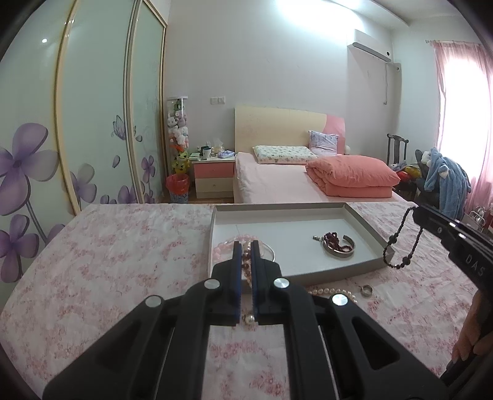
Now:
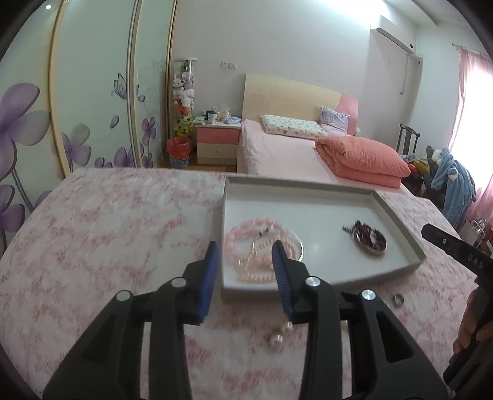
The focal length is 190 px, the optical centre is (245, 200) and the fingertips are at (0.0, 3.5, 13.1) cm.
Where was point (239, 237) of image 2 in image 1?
[224, 250]
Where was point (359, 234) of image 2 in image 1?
[328, 241]
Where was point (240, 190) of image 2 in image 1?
[226, 215]
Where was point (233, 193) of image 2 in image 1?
[220, 218]
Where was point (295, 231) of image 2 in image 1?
[269, 243]
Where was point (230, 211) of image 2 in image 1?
[218, 232]
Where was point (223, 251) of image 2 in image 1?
[211, 260]
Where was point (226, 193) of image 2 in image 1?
[214, 218]
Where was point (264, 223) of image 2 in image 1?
[244, 239]
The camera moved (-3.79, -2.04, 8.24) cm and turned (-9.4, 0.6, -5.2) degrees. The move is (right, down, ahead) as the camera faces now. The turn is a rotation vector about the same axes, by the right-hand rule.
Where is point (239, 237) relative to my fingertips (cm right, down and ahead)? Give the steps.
Same point in image 1: (224, 250)
Lens distortion: small
Corrected for the turn = (224, 250) rotated by (9.4, -0.6, 5.2) degrees = (220, 216)
Shift in y = 216 - 237 = -21 px
Pixels from centre = 216 - 200 = 16 px
Depth = (focal length * move down - pixels from centre * move ahead) / shift = (190 * (-2.04) - 16 * 8.24) / (-21) = (-387.6 - 131.84) / (-21) = -519.44 / (-21) = 24.7 cm
Right of the camera = (x - centre x) * depth / focal length = (239 - 245) * 24.7 / 190 = -0.8 cm
Down from the camera = (y - centre y) * depth / focal length = (237 - 200) * 24.7 / 190 = 4.8 cm
From the fingertips = (right, down, depth) - fingertips = (-0.8, 4.8, 24.7) - (0.0, 3.5, 13.1) = (-0.8, 1.3, 11.6) cm
Between the fingers? no
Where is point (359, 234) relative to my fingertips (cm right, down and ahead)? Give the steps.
Same point in image 1: (328, 241)
Lens distortion: too large to triangulate
Depth ≈ 27.0 cm
Right of the camera ≈ 18.9 cm
Down from the camera ≈ 5.7 cm
From the fingertips = (right, down, depth) - fingertips = (18.9, 5.7, 27.0) - (0.0, 3.5, 13.1) = (18.9, 2.2, 13.9) cm
Between the fingers? no
